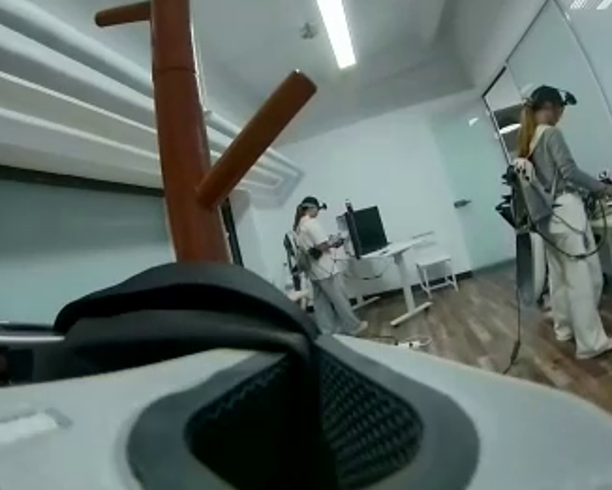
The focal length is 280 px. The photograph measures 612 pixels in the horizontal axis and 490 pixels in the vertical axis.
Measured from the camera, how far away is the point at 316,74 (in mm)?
3705

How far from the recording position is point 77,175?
1.522 meters

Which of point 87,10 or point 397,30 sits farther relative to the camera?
point 397,30

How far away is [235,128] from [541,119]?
2122 mm

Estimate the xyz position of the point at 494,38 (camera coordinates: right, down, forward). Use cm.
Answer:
(220.5, -228.5, 236.6)

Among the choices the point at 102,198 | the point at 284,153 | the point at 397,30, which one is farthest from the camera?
the point at 284,153

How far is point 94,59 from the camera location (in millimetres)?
871

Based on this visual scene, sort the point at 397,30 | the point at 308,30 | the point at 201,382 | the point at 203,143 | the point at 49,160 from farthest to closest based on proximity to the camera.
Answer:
the point at 397,30 → the point at 308,30 → the point at 49,160 → the point at 203,143 → the point at 201,382

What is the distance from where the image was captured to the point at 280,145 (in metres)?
4.269

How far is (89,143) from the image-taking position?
4.443ft

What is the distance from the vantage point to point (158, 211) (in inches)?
91.32

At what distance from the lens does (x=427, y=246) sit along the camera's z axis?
3769mm

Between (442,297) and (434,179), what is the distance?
1593 mm

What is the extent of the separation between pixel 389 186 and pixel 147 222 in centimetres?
307.7

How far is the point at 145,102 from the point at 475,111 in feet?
13.400

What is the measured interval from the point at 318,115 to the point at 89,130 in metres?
3.381

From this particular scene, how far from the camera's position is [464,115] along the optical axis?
3458 mm

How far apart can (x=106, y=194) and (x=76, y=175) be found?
0.310 metres

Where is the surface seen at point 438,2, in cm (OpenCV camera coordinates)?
(168.7, -294.9, 256.4)

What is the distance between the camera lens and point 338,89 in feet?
12.897

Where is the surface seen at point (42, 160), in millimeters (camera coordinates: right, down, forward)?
(-1460, -410, 1179)

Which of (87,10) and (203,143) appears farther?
(87,10)

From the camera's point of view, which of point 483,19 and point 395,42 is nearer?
point 483,19
